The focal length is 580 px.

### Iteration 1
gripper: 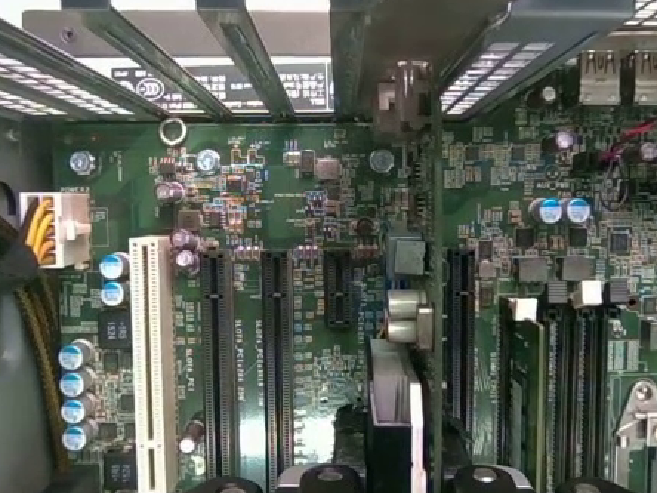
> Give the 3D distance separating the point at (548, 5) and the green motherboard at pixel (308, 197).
0.120 m.
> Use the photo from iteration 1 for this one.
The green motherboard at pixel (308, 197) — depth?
0.199 m.

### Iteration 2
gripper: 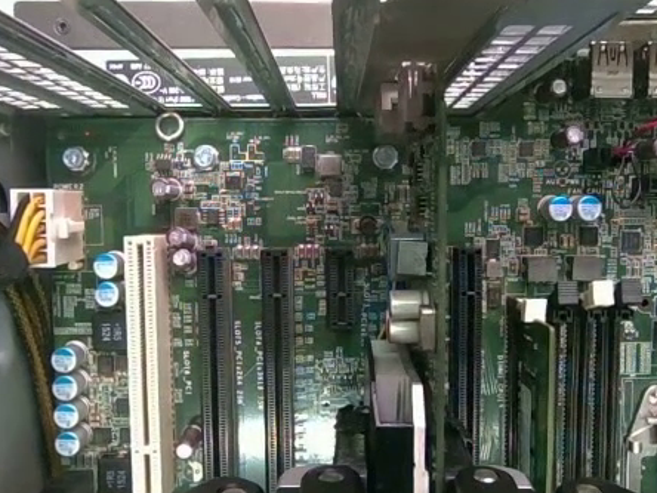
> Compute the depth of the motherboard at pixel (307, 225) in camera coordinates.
0.192 m.
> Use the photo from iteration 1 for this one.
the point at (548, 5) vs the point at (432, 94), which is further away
The point at (432, 94).
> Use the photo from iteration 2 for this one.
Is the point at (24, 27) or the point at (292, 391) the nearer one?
The point at (24, 27).
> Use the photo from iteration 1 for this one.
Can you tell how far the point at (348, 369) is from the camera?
0.201 m.
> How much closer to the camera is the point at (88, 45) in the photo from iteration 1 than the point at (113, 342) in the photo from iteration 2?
0.078 m.
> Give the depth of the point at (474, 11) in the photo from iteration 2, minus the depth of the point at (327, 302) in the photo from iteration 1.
-0.108 m.
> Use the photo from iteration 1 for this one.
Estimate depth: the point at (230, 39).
0.107 m.
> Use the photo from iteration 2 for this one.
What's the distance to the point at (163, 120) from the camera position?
0.191 m.
